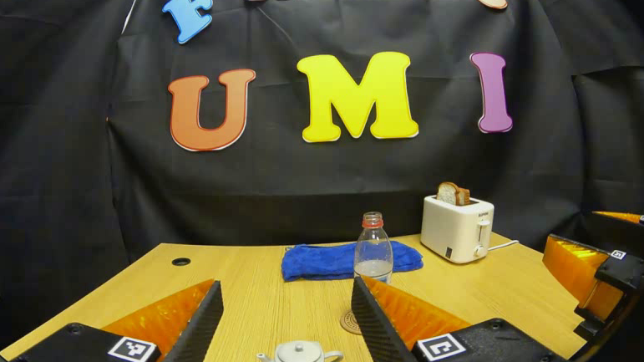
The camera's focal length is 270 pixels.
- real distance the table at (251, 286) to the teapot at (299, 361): 323 millimetres
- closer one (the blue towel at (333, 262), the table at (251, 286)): the table
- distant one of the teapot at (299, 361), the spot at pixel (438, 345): the teapot at (299, 361)
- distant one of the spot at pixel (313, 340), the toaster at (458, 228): the toaster at (458, 228)
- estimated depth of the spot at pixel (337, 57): 722 millimetres
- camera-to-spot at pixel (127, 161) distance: 731 millimetres
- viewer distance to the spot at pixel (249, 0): 719 millimetres
